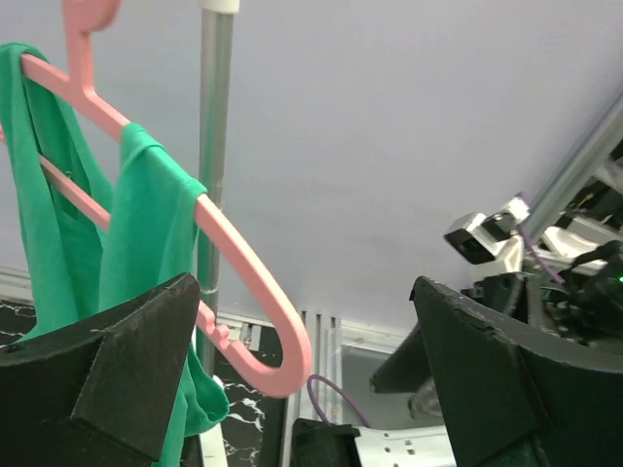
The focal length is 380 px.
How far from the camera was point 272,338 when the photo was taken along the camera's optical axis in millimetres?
690

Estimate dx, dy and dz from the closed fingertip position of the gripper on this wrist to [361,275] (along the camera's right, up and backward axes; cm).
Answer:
(8.8, -4.9, -52.6)

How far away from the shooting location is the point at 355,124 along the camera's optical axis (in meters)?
0.50

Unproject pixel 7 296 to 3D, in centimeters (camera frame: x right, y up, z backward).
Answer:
(-49.4, -9.6, -60.6)

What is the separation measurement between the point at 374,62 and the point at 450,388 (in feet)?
1.39

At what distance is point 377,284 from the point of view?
0.69 m

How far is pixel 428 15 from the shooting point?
41.9 cm

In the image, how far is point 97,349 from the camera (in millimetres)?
79

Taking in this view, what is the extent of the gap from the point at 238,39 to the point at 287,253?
33.3 centimetres

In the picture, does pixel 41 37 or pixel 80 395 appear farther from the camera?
pixel 41 37

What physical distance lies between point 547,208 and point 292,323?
0.52 metres

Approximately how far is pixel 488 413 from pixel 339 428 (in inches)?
15.45

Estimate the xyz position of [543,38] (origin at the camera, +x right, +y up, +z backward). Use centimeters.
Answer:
(26.5, 22.8, -43.1)

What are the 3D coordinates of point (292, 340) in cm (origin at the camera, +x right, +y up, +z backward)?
(-1.0, -4.9, -18.1)

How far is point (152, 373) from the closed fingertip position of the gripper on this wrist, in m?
0.06

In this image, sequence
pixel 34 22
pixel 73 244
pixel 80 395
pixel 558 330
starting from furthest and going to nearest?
1. pixel 34 22
2. pixel 73 244
3. pixel 558 330
4. pixel 80 395

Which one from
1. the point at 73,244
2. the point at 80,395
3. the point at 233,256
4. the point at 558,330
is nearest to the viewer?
the point at 80,395

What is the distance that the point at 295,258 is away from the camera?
65.2cm

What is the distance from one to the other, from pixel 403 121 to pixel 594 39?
0.23 m

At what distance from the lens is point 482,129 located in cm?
50.1

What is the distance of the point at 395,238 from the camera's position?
619 millimetres

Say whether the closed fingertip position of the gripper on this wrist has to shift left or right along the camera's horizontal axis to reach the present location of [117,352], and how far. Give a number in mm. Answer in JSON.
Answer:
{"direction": "left", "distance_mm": 43}

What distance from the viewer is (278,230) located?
2.015ft

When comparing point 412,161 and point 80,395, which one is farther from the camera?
point 412,161

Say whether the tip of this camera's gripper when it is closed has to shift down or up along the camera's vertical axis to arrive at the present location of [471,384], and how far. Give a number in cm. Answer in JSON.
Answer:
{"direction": "down", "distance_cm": 2.0}

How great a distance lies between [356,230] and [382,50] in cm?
26.7

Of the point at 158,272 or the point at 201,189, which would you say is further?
the point at 158,272
